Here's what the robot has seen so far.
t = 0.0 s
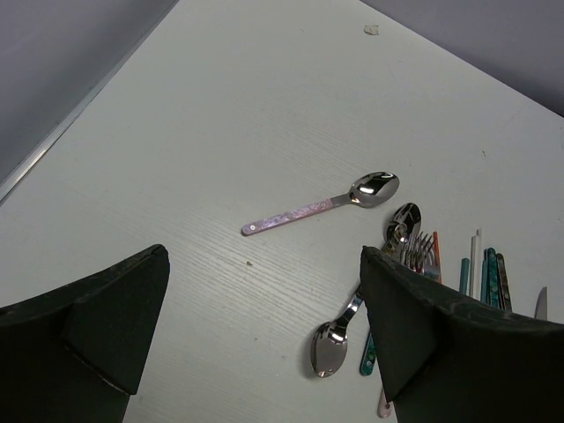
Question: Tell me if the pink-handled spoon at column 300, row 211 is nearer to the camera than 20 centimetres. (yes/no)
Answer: no

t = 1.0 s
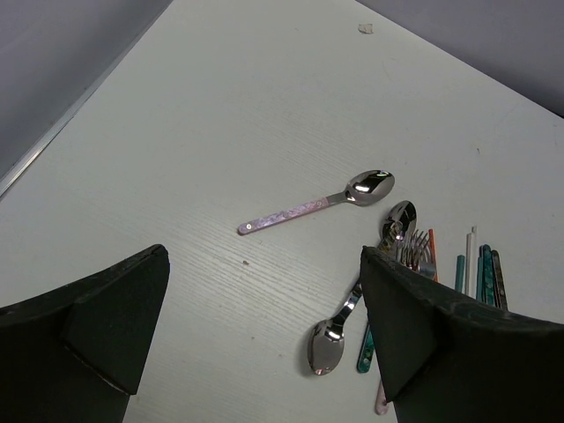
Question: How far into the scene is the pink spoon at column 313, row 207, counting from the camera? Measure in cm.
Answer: 42 centimetres

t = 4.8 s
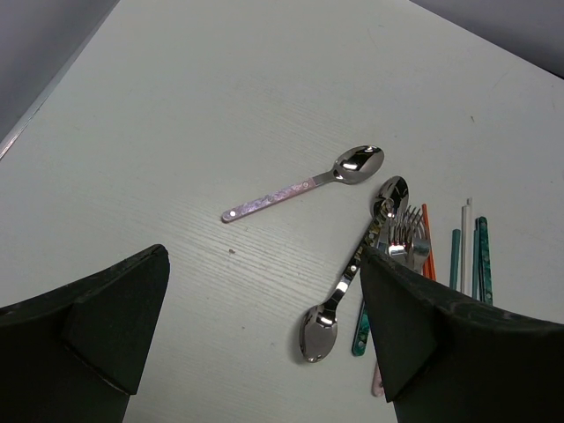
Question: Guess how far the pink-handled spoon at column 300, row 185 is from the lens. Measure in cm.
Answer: 40 centimetres

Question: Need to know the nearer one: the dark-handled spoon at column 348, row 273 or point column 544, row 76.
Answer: the dark-handled spoon at column 348, row 273

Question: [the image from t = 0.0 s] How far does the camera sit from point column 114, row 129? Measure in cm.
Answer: 40 centimetres

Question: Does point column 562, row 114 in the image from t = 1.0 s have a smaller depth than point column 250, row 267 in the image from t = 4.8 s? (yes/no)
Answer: no

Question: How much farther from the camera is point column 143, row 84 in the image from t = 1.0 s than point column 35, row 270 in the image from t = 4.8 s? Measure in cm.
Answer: 10 centimetres

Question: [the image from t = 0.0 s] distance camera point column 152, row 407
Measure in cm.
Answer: 32 centimetres

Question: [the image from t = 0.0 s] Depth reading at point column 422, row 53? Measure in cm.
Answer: 57 centimetres

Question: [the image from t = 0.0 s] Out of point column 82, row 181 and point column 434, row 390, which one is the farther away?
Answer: point column 82, row 181

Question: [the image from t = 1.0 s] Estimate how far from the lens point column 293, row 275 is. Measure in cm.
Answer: 39 centimetres

